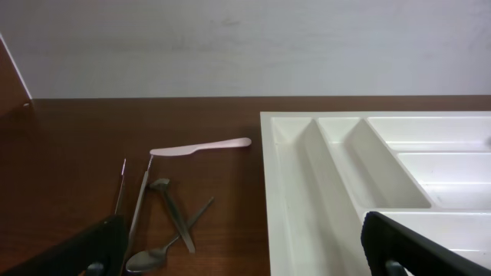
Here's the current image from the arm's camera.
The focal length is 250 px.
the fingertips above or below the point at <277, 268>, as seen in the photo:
above
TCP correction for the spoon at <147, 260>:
left: 4 inches / down: 6 inches
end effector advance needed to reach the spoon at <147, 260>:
4 inches
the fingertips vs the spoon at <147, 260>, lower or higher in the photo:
higher
